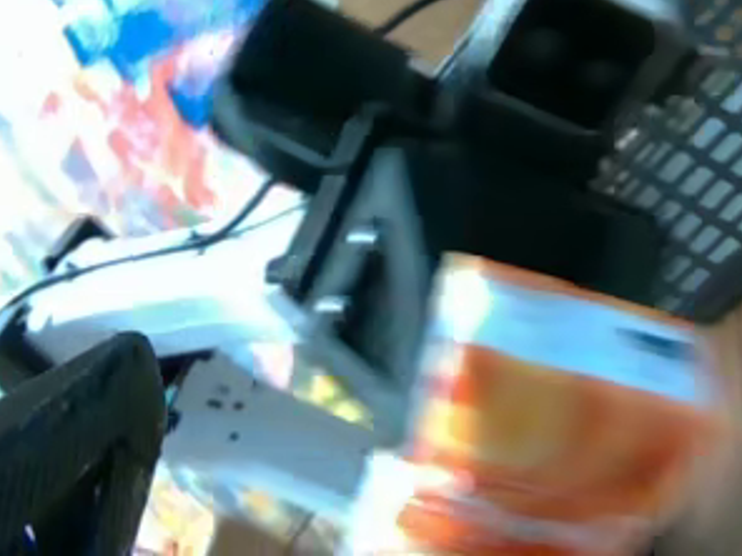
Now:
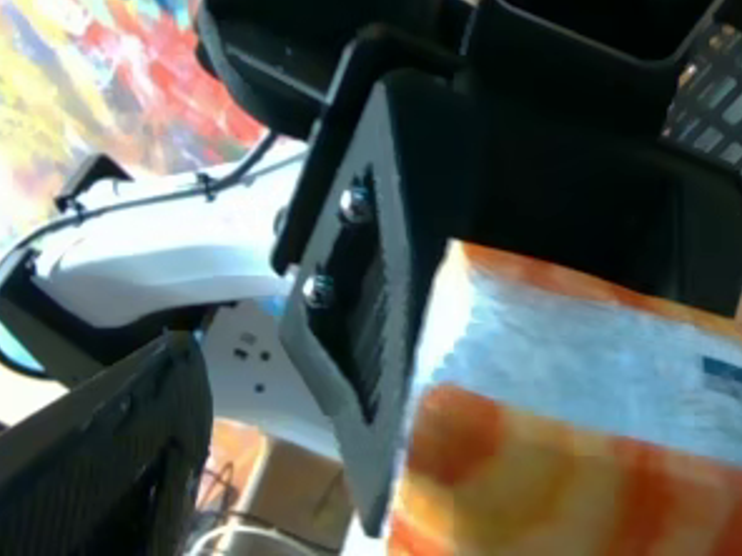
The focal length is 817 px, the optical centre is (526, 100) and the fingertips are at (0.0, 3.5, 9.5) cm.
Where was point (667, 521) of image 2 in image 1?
[605, 427]
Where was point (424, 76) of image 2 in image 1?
[421, 142]
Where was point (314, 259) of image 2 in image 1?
[329, 284]
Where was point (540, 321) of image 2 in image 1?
[524, 304]
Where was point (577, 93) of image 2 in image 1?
[528, 156]
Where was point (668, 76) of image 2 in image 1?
[605, 140]
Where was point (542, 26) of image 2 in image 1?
[514, 104]
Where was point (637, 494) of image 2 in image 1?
[588, 409]
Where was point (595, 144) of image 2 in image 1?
[542, 194]
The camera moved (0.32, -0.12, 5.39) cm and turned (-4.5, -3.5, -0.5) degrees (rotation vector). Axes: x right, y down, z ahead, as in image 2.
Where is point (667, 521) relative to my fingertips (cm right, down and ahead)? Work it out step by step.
Match in image 1: (605, 427)
Lens distortion: small
Without the rotation = (605, 427) rotated by (4.5, 3.5, 0.5) degrees = (650, 358)
Disparity in y = 358 − 521 = -163 px
Pixels from centre = 358 − 100 = 258 px
Depth = (focal length × move down − pixels from centre × move ahead) ÷ disparity = (817 × (-0.12) − 258 × 5.39) ÷ (-163) = (-98.04 − 1390.62) ÷ (-163) = -1488.66 ÷ (-163) = 9.1 cm
Right of the camera = (x − centre x) × depth ÷ focal length = (667 − 526) × 9.1 ÷ 817 = 1.6 cm
Down from the camera = (y − centre y) × depth ÷ focal length = (521 − 100) × 9.1 ÷ 817 = 4.7 cm
From the fingertips = (right, down, depth) − fingertips = (1.6, 4.7, 9.1) − (0.0, 3.5, 9.5) = (1.6, 1.2, -0.4) cm
Between the fingers? maybe
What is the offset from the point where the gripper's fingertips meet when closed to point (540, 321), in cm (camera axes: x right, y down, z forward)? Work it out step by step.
Match in image 1: (524, 304)
Lens distortion: small
Without the rotation = (524, 304) rotated by (4.5, 3.5, 0.5) degrees = (572, 237)
Disparity in y = 237 − 321 = -84 px
Pixels from centre = 237 − 100 = 137 px
Depth = (focal length × move down − pixels from centre × move ahead) ÷ disparity = (817 × (-0.12) − 137 × 5.39) ÷ (-84) = (-98.04 − 738.43) ÷ (-84) = -836.47 ÷ (-84) = 10.0 cm
Right of the camera = (x − centre x) × depth ÷ focal length = (540 − 526) × 10.0 ÷ 817 = 0.2 cm
Down from the camera = (y − centre y) × depth ÷ focal length = (321 − 100) × 10.0 ÷ 817 = 2.7 cm
From the fingertips = (right, down, depth) − fingertips = (0.2, 2.7, 10.0) − (0.0, 3.5, 9.5) = (0.2, -0.8, 0.5) cm
Between the fingers? maybe
